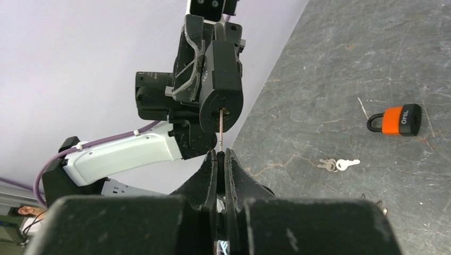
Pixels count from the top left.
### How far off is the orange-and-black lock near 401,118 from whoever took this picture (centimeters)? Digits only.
33.1

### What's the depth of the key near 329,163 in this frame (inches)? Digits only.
17.0

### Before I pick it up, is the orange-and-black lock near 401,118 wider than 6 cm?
No

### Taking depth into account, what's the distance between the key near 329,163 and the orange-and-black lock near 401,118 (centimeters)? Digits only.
14.3

